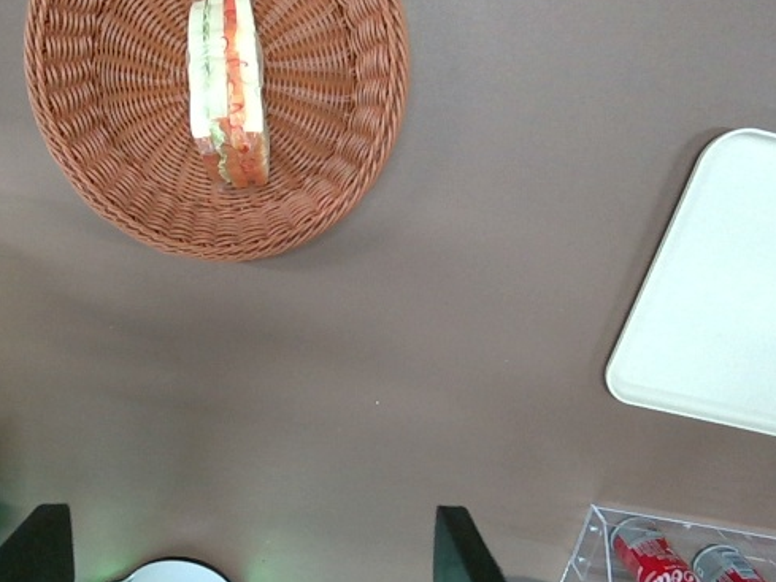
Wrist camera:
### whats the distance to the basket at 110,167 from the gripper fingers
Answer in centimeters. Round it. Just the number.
43

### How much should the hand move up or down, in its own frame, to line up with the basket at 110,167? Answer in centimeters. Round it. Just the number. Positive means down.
-12

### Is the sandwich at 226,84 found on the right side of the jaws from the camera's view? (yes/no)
no

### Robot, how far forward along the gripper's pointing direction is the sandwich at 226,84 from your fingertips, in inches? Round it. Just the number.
12

